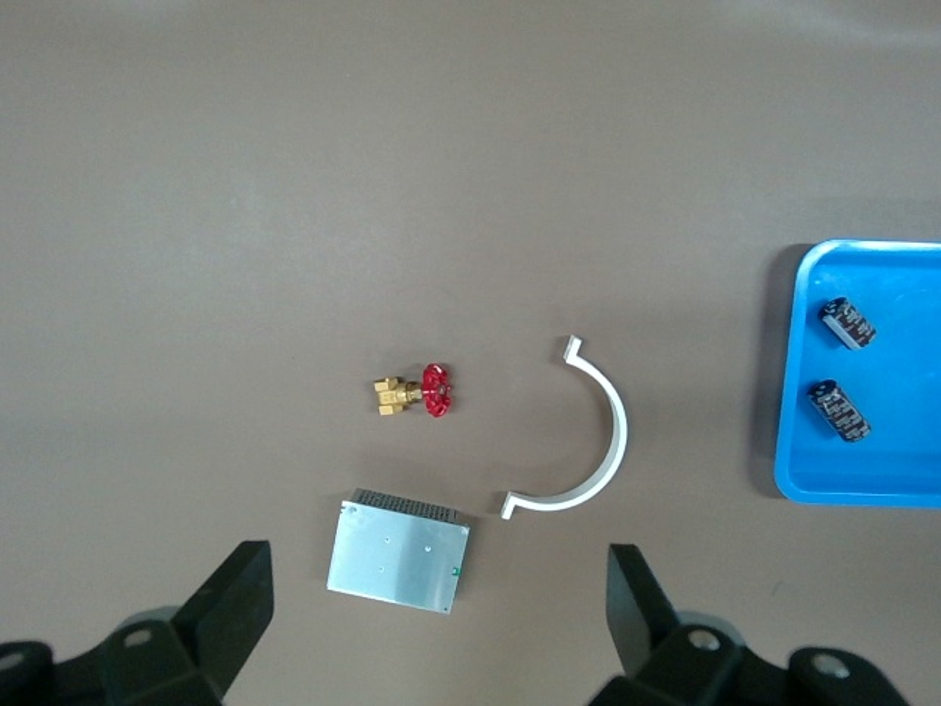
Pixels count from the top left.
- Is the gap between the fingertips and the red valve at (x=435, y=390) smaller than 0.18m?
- no
